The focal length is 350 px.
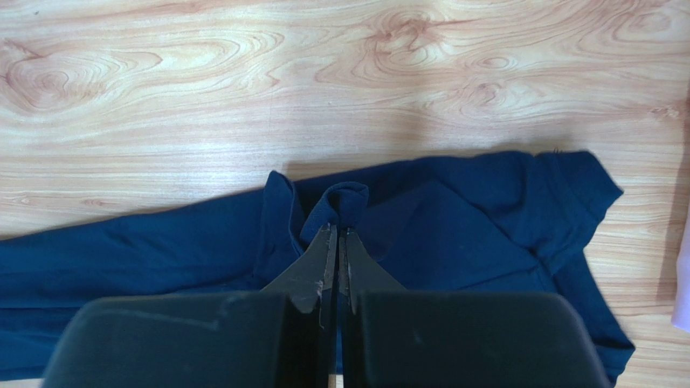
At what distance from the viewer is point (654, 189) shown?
200mm

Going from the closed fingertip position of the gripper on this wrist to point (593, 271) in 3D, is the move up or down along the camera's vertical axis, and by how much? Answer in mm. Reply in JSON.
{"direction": "down", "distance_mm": 34}

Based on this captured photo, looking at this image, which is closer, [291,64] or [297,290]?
[297,290]

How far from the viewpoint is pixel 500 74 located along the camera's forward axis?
200 mm

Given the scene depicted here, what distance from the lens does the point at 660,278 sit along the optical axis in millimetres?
215

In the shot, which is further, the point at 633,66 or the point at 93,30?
the point at 93,30

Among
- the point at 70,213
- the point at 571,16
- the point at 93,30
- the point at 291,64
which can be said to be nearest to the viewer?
the point at 571,16

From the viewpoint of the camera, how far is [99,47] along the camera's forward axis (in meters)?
0.25

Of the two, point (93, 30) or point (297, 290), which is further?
point (93, 30)

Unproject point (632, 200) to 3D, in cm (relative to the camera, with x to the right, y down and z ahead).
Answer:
(17.4, 0.5, 20.5)

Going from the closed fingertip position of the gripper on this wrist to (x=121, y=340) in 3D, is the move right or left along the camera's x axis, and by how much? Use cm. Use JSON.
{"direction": "left", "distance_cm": 2.0}

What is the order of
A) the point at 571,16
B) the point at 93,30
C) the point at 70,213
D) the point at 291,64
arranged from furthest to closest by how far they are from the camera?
the point at 70,213, the point at 93,30, the point at 291,64, the point at 571,16

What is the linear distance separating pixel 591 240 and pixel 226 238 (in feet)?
0.85

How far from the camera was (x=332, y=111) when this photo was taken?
23.0cm

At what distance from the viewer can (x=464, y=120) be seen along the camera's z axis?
213 millimetres

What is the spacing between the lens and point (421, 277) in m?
0.25

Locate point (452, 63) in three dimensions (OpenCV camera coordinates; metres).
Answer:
(0.066, -0.076, 0.204)

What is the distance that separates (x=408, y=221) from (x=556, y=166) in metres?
0.10

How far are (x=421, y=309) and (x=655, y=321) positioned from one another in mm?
284

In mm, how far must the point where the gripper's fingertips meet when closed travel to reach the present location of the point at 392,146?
98

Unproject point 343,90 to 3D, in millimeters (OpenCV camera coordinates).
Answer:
(2, -66, 224)

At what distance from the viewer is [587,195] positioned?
203mm

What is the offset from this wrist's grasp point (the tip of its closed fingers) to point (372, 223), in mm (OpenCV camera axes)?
(23, 4, 91)

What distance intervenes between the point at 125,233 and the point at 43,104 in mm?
124

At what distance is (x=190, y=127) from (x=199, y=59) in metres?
0.05

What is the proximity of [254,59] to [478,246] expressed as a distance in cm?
19.5

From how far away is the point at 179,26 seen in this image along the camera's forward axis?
0.23 m
